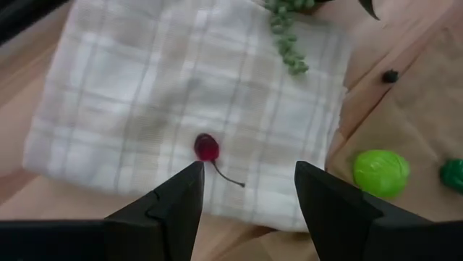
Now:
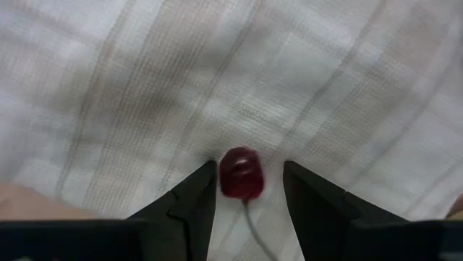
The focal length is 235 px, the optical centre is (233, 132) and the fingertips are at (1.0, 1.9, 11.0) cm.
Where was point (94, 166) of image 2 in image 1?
[132, 164]
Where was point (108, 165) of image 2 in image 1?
[139, 162]
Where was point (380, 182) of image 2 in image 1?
[279, 135]
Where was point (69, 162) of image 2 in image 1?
[119, 164]
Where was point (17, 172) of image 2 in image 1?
[94, 175]
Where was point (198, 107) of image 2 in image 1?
[178, 121]
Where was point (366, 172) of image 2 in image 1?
[269, 131]
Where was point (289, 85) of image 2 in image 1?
[217, 100]
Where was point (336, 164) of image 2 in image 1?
[254, 131]
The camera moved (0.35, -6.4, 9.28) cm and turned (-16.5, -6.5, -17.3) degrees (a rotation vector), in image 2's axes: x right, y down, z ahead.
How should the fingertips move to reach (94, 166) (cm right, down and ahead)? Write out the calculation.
In image 1: (132, 164)
Lens distortion: small
Corrected for the turn = (132, 164) rotated by (16.5, 6.5, 17.3) degrees = (166, 70)
Parallax in y = 70 - 166 = -96 px
Pixels from centre = 70 - 132 = -62 px
Depth = (focal length * move down - pixels from centre * move ahead) / parallax = (235 * (-6.4) - (-62) * 9.28) / (-96) = (-1504 - (-575.36)) / (-96) = -928.64 / (-96) = 9.7 cm
Right of the camera = (x - centre x) * depth / focal length = (94 - 233) * 9.7 / 235 = -5.7 cm
Down from the camera = (y - centre y) * depth / focal length = (166 - 132) * 9.7 / 235 = 1.4 cm
From the fingertips = (right, down, depth) - fingertips = (-5.7, 1.4, 9.7) - (1.0, 1.9, 11.0) = (-6.7, -0.5, -1.3) cm
Between the fingers? no
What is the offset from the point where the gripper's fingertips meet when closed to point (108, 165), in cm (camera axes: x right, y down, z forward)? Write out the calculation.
In image 1: (139, 162)
Lens distortion: small
Corrected for the turn = (139, 162) rotated by (16.5, 6.5, 17.3) degrees = (172, 70)
Parallax in y = 70 - 165 = -95 px
Pixels from centre = 70 - 132 = -62 px
Depth = (focal length * move down - pixels from centre * move ahead) / parallax = (235 * (-6.4) - (-62) * 9.28) / (-95) = (-1504 - (-575.36)) / (-95) = -928.64 / (-95) = 9.8 cm
Right of the camera = (x - centre x) * depth / focal length = (108 - 233) * 9.8 / 235 = -5.2 cm
Down from the camera = (y - centre y) * depth / focal length = (165 - 132) * 9.8 / 235 = 1.4 cm
From the fingertips = (right, down, depth) - fingertips = (-5.2, 1.4, 9.8) - (1.0, 1.9, 11.0) = (-6.2, -0.5, -1.2) cm
Between the fingers? no
